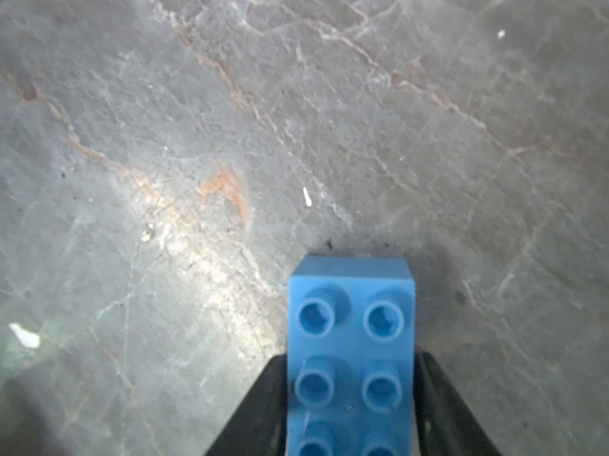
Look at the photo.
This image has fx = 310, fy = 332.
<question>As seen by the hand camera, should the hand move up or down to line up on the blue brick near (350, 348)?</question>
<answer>up</answer>
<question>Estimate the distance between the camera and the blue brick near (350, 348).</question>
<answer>3.0 in</answer>
